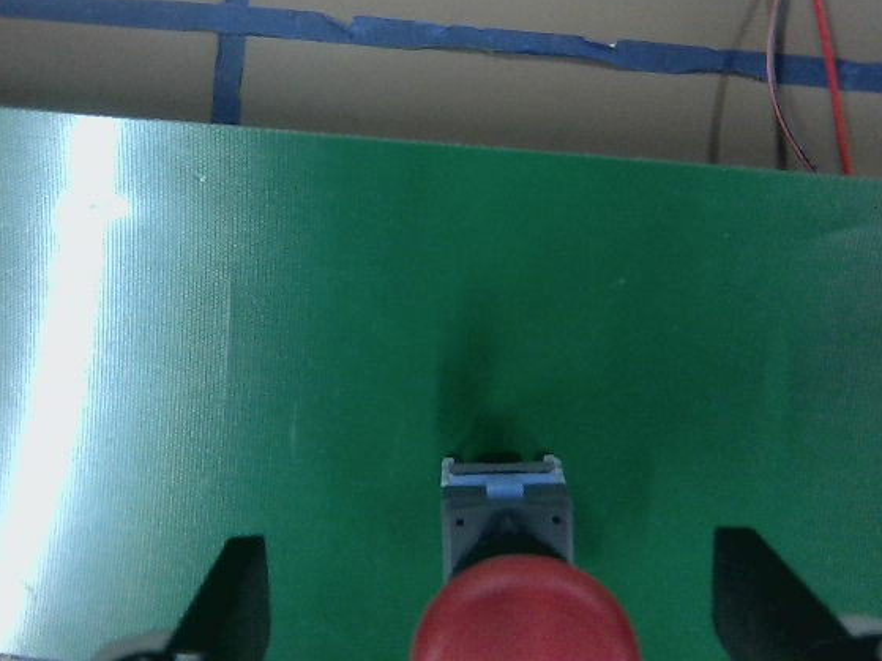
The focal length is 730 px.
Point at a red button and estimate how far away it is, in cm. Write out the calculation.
Location: (513, 606)
Opposite edges: (428, 608), (620, 608)
Size in pixels = 620 - 428 = 192 px
Real size ≈ 4.2 cm
Depth = focal length * real size / size in pixels = 730 * 4.2 / 192 = 16.0 cm
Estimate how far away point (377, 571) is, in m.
0.196
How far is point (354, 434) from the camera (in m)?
0.195
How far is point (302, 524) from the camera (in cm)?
19.7
